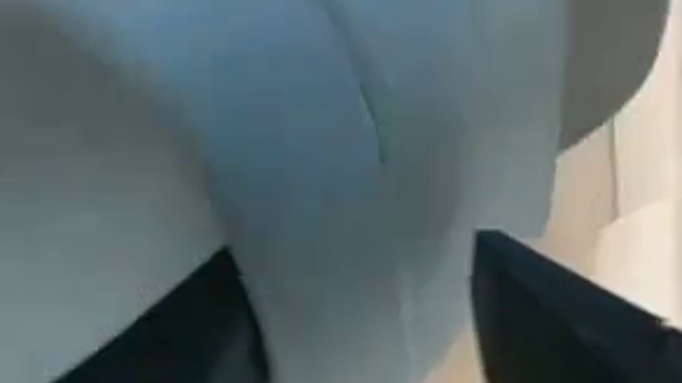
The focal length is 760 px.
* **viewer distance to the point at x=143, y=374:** 0.066 m
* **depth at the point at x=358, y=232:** 0.105 m
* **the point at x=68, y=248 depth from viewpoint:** 0.137 m
